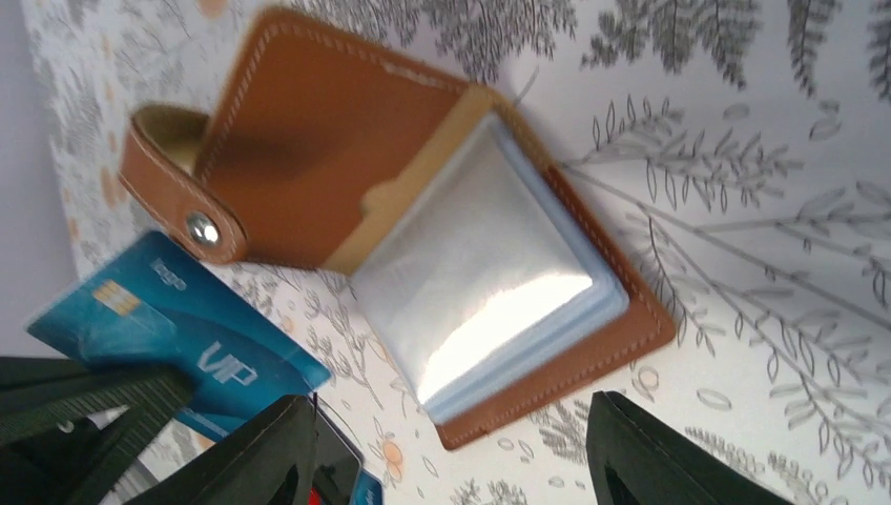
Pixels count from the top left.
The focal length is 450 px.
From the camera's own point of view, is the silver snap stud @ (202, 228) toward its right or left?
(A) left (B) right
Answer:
(A)
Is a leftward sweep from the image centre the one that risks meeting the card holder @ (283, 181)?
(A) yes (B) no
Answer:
(A)
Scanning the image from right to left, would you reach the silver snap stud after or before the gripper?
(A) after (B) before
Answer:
(A)
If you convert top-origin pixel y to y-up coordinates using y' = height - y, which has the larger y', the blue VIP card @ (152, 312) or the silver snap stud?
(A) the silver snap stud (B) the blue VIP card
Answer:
(A)
